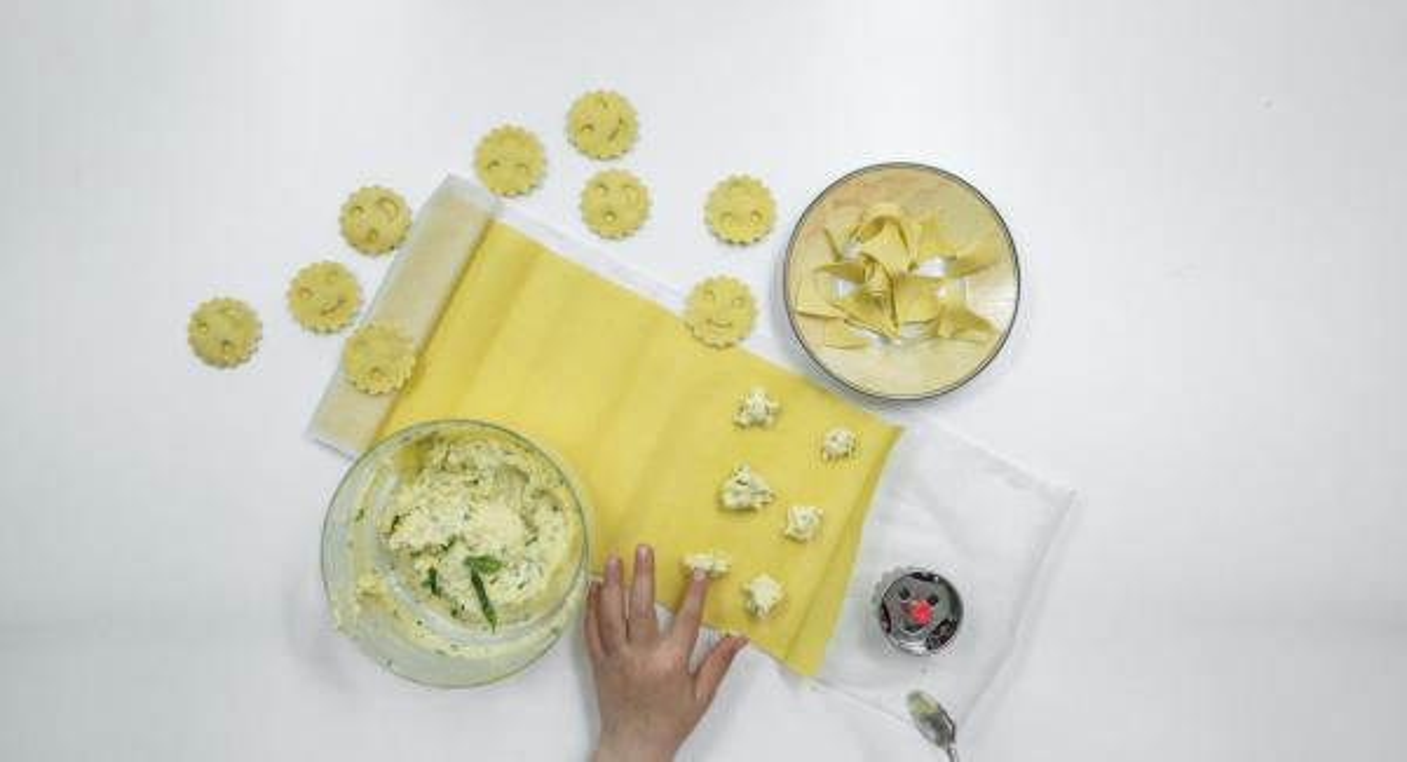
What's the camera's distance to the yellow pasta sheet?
778 mm
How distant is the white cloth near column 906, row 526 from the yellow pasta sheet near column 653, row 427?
201 mm
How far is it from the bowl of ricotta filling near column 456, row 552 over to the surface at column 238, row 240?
291 mm
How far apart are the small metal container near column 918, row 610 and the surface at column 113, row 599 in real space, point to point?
593 mm
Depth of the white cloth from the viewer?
788 mm
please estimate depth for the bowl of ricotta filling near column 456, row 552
731 mm
